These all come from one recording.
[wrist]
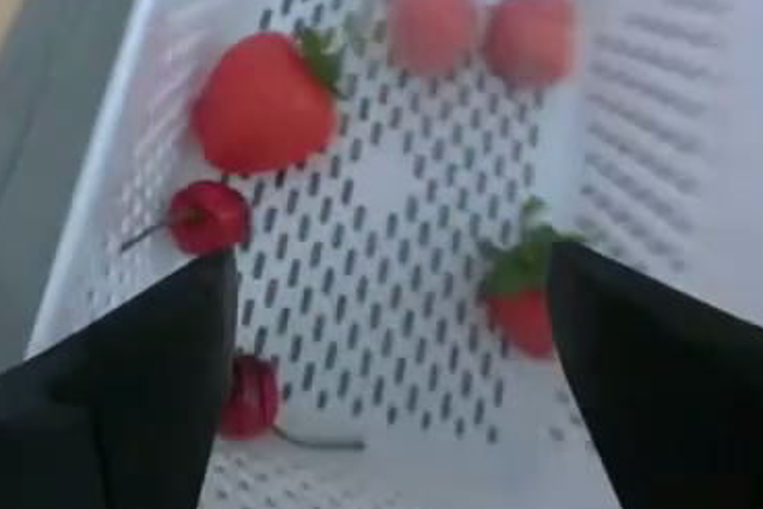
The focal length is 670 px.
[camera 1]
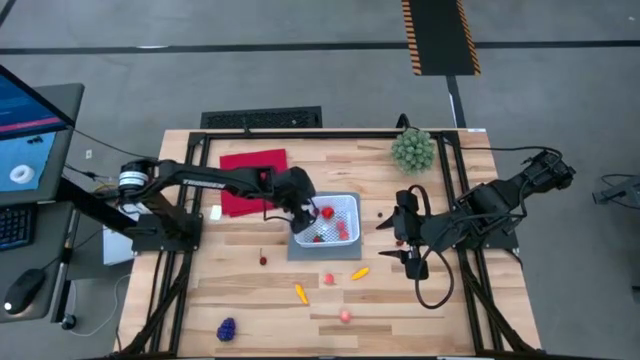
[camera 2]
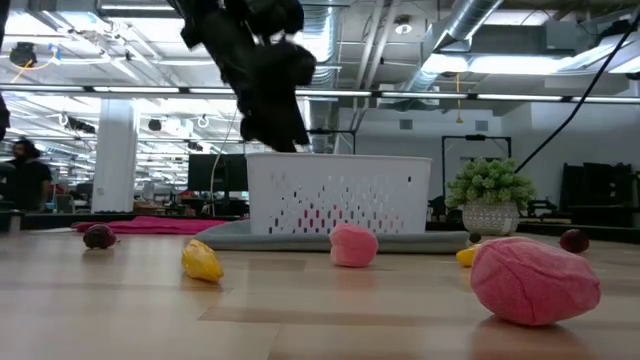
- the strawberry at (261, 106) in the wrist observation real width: 1.5 inches
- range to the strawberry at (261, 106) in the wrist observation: 7.3 inches
